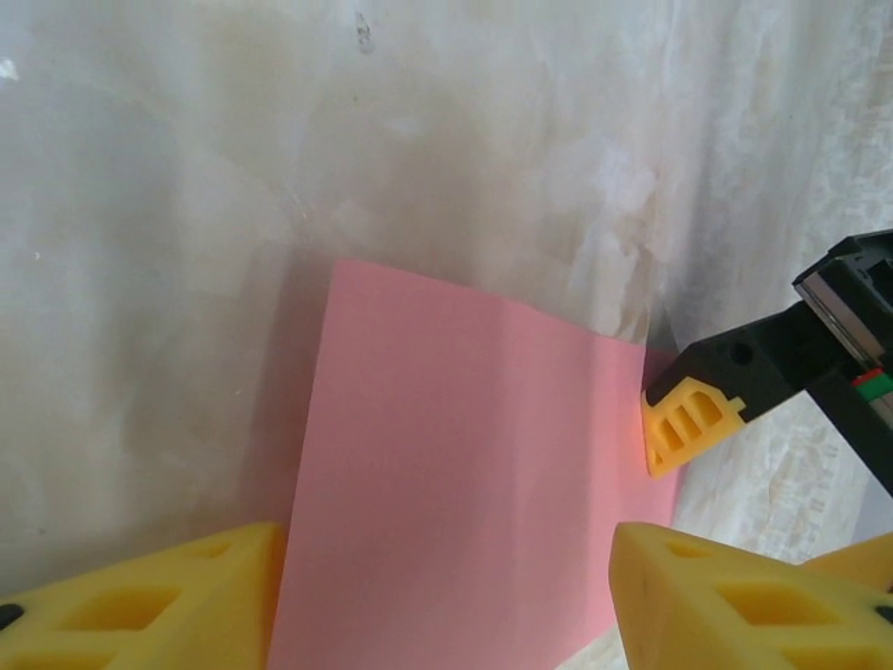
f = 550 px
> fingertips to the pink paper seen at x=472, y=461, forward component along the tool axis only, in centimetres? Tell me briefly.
3.8 centimetres along the approach axis.
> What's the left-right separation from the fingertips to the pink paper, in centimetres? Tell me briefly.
About 0.6 centimetres to the right.
